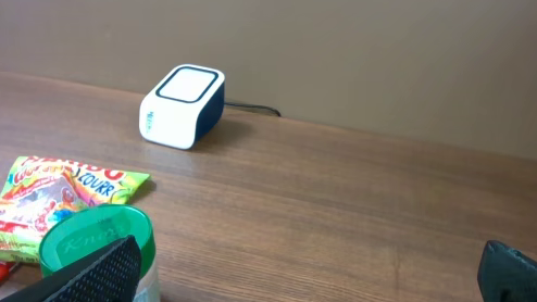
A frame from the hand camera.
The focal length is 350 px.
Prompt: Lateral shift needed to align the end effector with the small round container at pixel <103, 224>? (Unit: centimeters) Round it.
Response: left 14

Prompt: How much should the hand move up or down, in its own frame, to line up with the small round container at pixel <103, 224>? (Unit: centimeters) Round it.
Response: down 9

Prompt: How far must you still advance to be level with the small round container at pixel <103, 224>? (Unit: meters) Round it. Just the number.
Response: 0.11

